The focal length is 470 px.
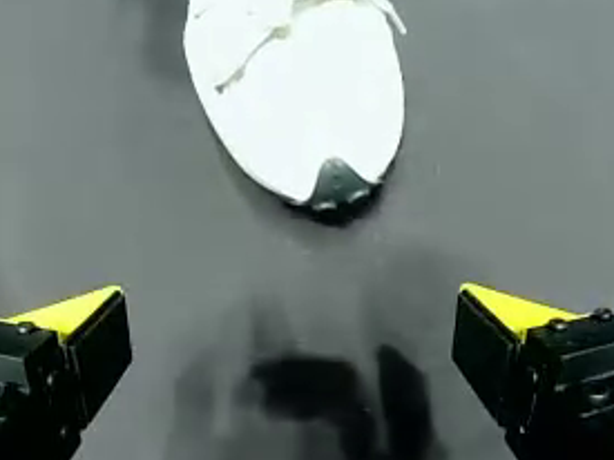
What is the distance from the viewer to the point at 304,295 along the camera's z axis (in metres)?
0.244

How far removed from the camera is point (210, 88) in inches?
8.61

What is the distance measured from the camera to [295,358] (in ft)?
0.773

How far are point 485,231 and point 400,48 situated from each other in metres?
0.128

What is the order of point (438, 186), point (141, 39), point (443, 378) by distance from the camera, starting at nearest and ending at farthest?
1. point (443, 378)
2. point (438, 186)
3. point (141, 39)

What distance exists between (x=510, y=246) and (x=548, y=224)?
0.027m

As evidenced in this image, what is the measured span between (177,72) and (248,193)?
0.329ft

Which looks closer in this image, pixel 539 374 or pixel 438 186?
pixel 539 374

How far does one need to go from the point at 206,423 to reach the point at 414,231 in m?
0.148

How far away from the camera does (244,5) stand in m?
0.209

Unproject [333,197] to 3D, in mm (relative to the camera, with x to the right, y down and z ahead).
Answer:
(12, -14, 212)

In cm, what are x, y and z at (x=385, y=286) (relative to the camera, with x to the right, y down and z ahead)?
(4.0, 3.0, 24.1)

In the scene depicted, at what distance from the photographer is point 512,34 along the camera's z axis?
27.6 centimetres

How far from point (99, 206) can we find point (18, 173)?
7.4 cm

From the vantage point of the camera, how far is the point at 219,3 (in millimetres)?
214

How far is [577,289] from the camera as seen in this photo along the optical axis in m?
0.229

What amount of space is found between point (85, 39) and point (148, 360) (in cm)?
23.7

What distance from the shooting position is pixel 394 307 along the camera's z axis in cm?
23.8

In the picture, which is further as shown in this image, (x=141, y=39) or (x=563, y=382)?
(x=141, y=39)

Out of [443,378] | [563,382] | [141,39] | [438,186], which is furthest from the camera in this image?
[141,39]

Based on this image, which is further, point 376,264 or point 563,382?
point 376,264

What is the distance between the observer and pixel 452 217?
0.813 ft

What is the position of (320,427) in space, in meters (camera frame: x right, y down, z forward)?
(0.007, 0.101, 0.225)
